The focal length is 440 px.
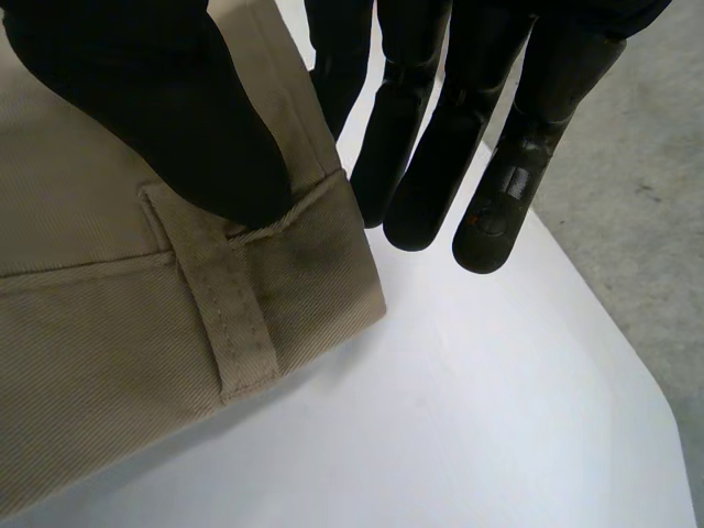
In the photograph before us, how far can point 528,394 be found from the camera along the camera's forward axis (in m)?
0.258

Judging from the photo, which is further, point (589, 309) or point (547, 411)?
point (589, 309)

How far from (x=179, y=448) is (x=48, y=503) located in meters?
0.029

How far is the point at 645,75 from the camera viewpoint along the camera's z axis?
0.440 meters

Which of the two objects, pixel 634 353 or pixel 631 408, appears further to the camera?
pixel 634 353

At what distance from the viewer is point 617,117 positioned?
1.515 feet

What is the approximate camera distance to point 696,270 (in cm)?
46.4

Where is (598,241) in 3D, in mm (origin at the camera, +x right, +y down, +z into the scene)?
(294, -22, 505)

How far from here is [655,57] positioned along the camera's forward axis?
1.420ft

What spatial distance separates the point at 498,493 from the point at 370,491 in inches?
3.11

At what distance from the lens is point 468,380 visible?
0.719 ft

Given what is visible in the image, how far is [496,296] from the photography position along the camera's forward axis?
300mm

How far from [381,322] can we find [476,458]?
73mm

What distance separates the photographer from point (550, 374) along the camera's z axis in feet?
0.970

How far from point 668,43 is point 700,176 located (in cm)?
13.7

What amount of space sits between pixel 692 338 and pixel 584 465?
32.9 centimetres

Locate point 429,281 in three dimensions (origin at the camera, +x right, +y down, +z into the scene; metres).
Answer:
(0.046, 0.012, 0.245)

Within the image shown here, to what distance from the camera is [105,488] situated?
0.100 m

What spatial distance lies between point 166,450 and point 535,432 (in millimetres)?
203

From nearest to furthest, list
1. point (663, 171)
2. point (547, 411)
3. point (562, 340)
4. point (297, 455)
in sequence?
point (297, 455), point (547, 411), point (562, 340), point (663, 171)

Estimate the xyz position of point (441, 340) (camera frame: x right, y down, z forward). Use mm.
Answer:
(48, 41, 221)

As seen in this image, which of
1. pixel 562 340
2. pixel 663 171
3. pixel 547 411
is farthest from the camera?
pixel 663 171

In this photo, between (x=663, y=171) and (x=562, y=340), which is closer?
(x=562, y=340)
